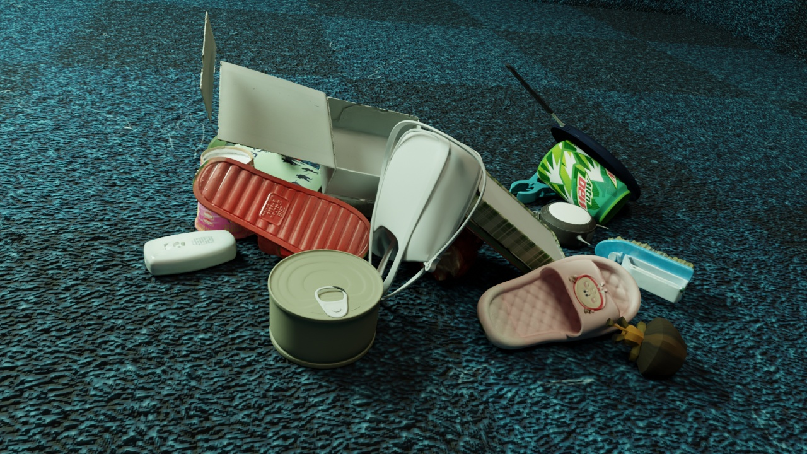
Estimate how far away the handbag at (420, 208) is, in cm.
71.3
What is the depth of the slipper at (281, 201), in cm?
78.2
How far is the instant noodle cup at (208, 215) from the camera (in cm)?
82.3
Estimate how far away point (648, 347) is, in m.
0.663
